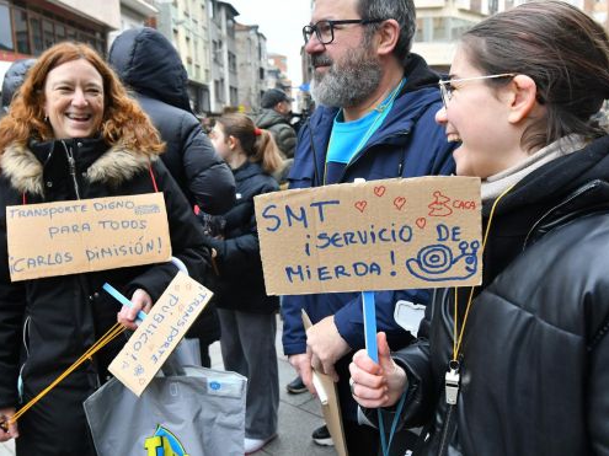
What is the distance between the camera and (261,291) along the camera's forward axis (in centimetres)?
318

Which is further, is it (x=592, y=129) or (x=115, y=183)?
(x=115, y=183)

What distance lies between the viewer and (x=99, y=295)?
193cm

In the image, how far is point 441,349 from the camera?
1.30 meters

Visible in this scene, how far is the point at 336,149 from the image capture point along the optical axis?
6.63 feet

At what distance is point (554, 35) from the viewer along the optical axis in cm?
114

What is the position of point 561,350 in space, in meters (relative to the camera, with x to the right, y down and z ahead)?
(0.43, 0.21, 0.94)

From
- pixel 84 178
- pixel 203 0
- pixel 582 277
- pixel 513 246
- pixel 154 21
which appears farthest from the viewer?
pixel 203 0

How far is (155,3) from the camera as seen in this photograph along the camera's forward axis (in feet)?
114

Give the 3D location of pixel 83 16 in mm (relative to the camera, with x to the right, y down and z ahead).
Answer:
(-9914, -9469, 24004)

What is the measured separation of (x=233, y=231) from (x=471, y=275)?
2.29m

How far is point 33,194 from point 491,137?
59.3 inches

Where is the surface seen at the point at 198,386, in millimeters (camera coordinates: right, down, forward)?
(-347, 520, 1771)

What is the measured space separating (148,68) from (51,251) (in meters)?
1.23

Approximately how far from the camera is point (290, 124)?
6.55m

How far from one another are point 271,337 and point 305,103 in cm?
894

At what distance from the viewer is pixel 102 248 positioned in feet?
6.21

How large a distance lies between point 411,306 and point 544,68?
77 centimetres

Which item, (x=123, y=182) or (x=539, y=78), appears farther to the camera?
(x=123, y=182)

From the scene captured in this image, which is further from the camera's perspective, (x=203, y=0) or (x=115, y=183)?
(x=203, y=0)

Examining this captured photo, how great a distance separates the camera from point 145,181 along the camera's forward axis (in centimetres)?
205

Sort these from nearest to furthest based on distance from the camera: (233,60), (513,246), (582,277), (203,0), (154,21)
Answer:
(582,277)
(513,246)
(154,21)
(203,0)
(233,60)

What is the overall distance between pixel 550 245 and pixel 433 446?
0.52m
